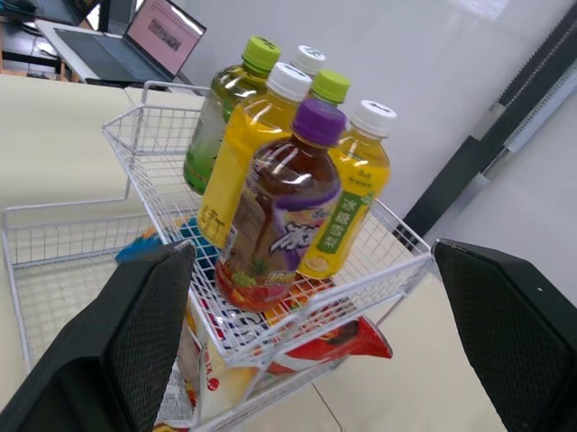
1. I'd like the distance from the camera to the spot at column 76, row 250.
about 0.405 meters
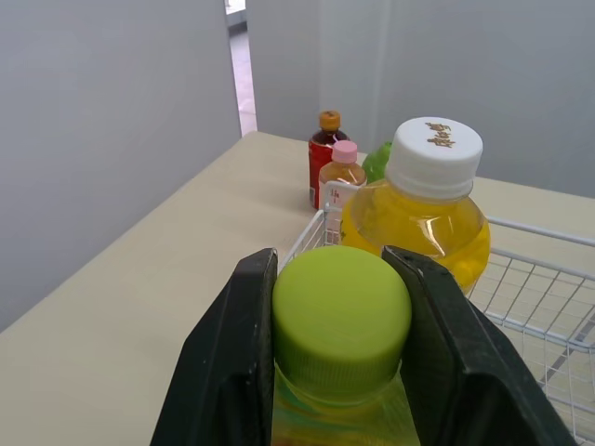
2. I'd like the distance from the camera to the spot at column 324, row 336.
about 0.070 meters
